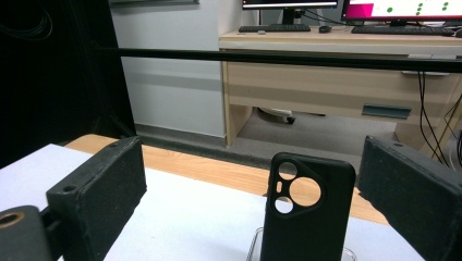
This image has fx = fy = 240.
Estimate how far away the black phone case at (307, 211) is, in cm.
21.7
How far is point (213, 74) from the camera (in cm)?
146.2
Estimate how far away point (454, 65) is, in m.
0.781
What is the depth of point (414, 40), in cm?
105.4
